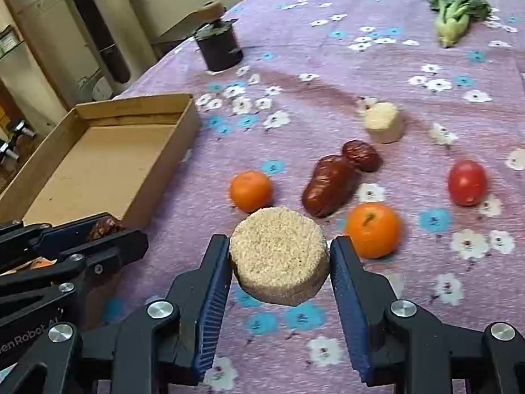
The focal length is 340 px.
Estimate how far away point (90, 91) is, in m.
2.061
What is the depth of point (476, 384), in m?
0.060
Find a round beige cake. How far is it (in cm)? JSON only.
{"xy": [280, 265], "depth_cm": 10.4}
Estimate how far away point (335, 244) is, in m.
0.113
